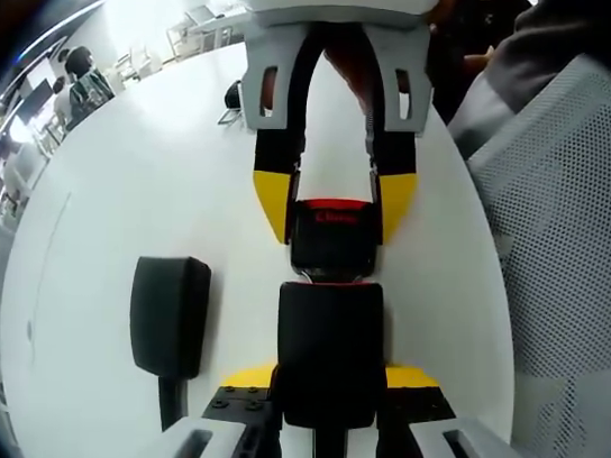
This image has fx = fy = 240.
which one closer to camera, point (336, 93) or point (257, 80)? Point (257, 80).
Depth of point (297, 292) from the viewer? 0.105 m.
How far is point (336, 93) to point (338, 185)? 0.135 m.
